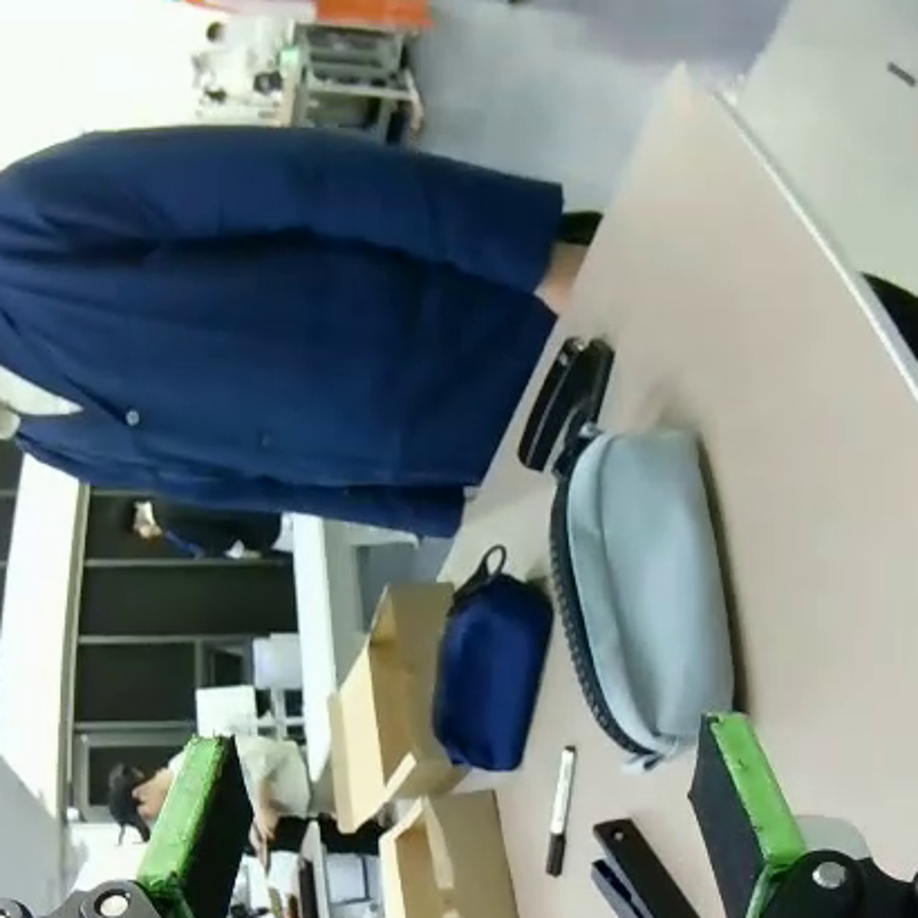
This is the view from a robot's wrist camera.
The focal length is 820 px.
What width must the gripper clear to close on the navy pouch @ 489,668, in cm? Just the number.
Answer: 10.1
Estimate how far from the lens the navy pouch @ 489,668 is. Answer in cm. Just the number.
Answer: 78.1
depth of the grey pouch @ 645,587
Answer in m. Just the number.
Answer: 0.504
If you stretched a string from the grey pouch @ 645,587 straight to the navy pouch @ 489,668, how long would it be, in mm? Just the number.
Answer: 303
